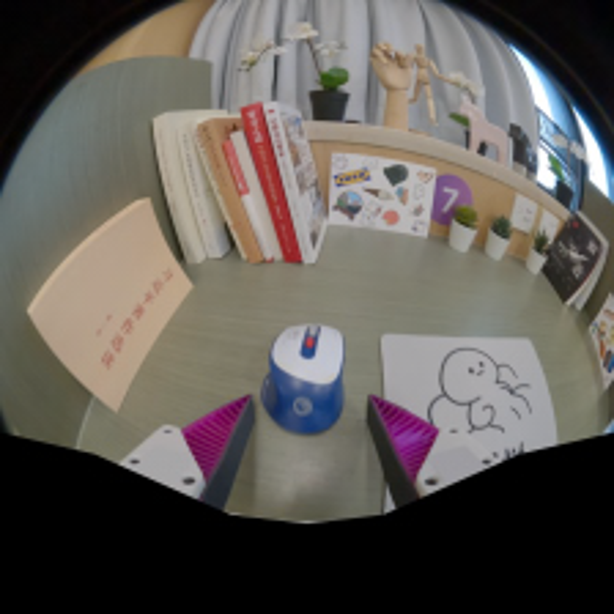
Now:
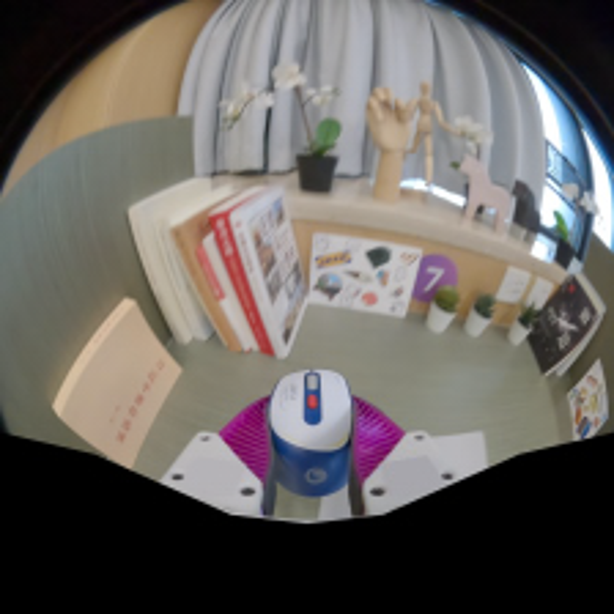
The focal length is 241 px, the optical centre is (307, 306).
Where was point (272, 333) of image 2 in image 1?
[300, 230]
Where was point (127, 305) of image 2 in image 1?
[139, 203]
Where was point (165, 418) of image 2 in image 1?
[170, 336]
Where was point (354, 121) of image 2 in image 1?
[358, 76]
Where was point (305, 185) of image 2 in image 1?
[319, 116]
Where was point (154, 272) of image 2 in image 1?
[171, 177]
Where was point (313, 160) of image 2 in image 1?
[327, 93]
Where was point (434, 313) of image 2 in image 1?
[456, 230]
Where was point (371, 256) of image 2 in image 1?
[389, 173]
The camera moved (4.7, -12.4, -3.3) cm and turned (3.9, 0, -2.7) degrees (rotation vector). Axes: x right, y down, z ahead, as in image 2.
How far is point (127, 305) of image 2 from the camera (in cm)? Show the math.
In image 1: (139, 203)
Lens distortion: too large to triangulate
Depth ≈ 26.6 cm
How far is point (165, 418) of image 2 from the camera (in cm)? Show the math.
In image 1: (170, 336)
Lens distortion: too large to triangulate
Depth ≈ 28.9 cm
